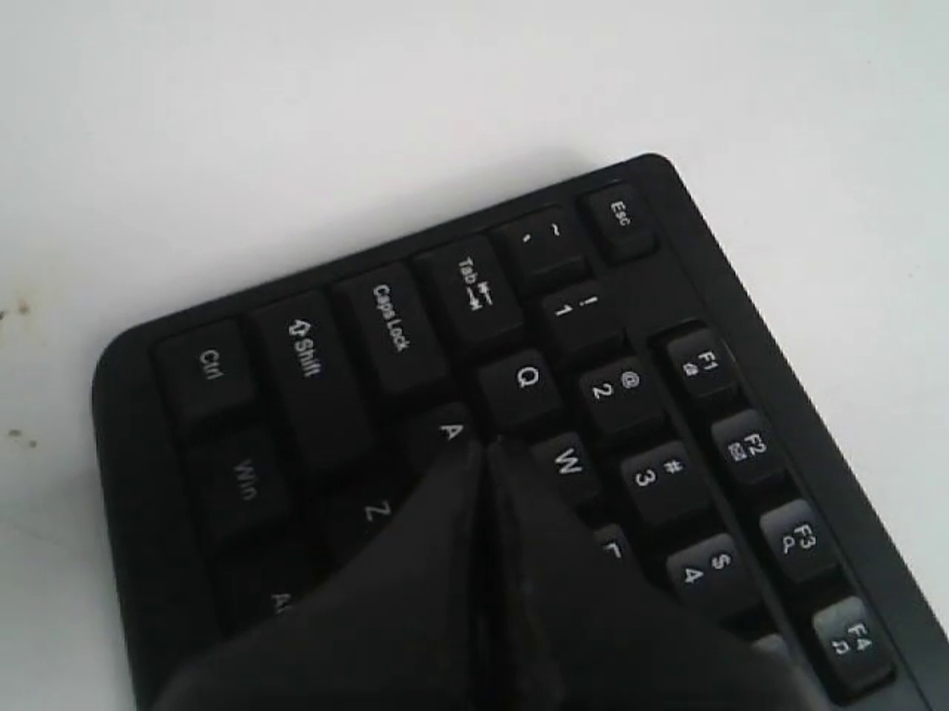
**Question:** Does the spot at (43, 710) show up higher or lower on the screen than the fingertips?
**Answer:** Lower

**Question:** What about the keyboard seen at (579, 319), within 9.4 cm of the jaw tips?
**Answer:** Yep

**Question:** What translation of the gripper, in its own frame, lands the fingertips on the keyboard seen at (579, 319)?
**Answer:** Right: 2.1 cm, up: 2.0 cm, forward: 4.6 cm

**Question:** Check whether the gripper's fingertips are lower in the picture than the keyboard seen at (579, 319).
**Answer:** Yep

